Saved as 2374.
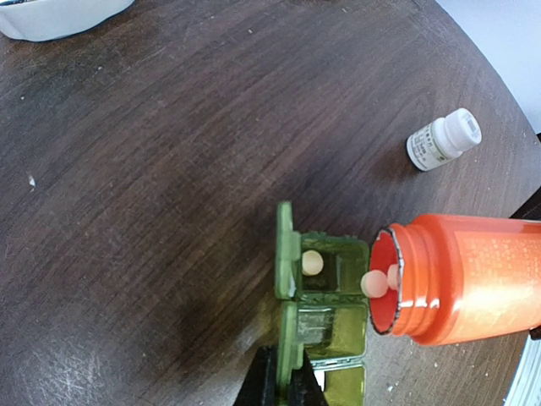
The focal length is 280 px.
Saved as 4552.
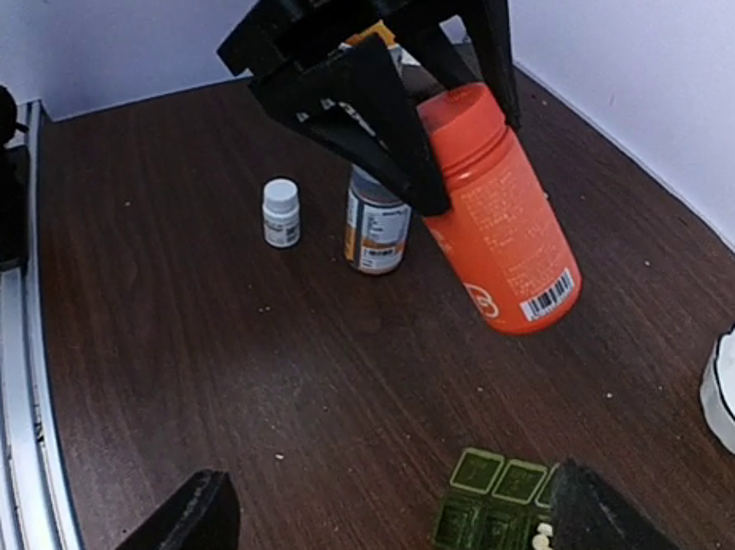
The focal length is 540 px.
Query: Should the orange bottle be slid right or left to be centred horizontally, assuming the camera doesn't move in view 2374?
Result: left
